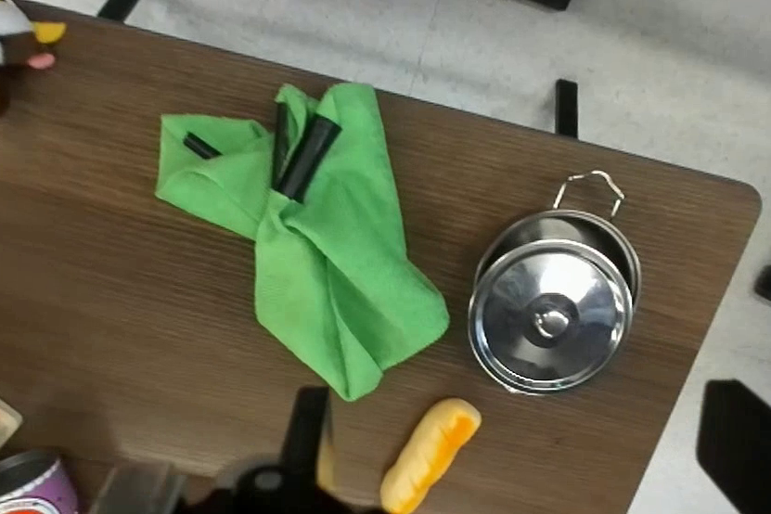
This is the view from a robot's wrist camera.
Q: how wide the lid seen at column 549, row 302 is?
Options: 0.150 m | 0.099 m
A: 0.099 m
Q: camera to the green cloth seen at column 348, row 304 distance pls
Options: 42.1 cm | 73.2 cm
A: 42.1 cm
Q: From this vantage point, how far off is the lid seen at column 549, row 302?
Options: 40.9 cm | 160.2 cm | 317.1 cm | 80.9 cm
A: 40.9 cm
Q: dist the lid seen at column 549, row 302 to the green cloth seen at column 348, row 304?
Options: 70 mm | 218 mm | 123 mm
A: 123 mm
